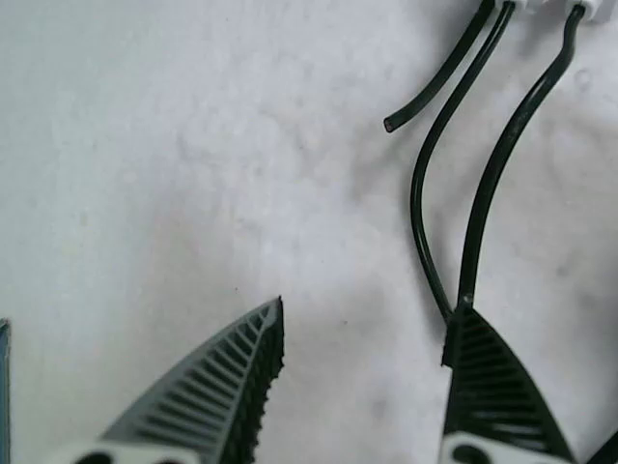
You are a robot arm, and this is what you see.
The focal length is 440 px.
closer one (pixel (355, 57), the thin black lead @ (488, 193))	The thin black lead @ (488, 193).
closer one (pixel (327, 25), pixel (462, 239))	Pixel (462, 239).
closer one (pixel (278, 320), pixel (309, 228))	Pixel (278, 320).
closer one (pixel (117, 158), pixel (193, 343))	Pixel (193, 343).
